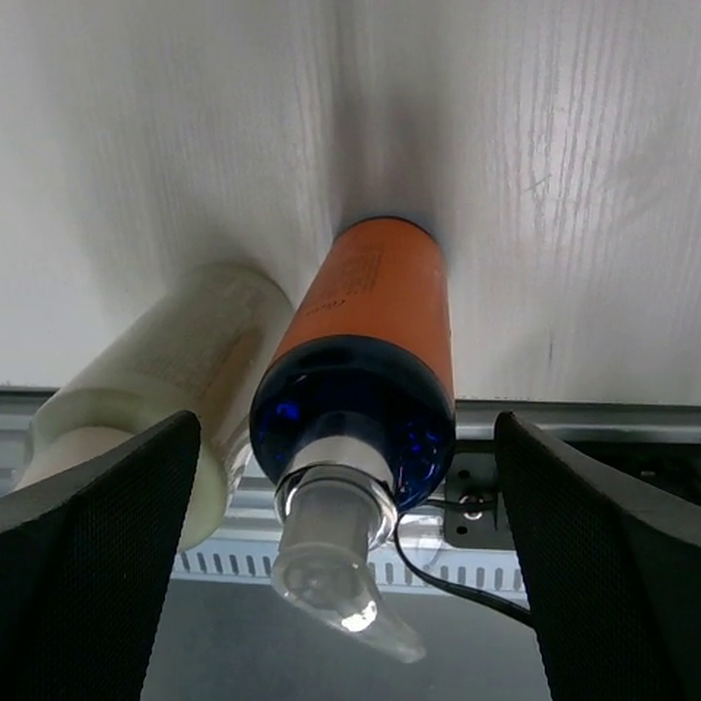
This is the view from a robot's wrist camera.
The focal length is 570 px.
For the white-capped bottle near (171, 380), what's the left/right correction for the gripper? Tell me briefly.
About 56 mm left, I think.
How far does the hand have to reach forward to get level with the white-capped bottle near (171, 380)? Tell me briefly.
Close to 28 mm.
